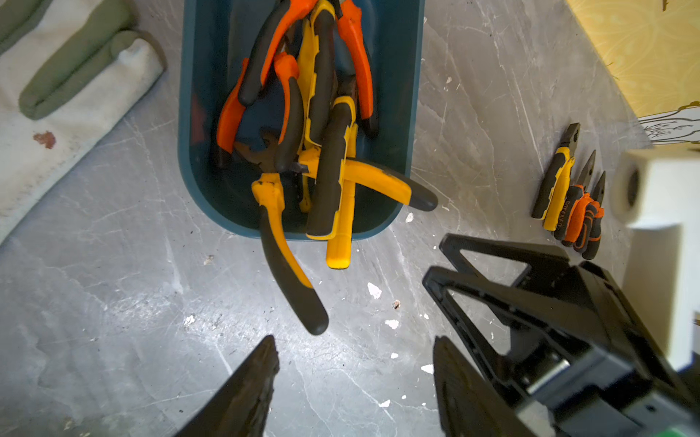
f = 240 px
To approach the white cloth at <115, 82>, should a gripper at the image's centre head right or left in the picture?
[1] right [2] left
2
A crop window starts centred on the image; to bring it closer to the dark teal storage box at <222, 23>, should it slide left or right?
[1] left [2] right
1
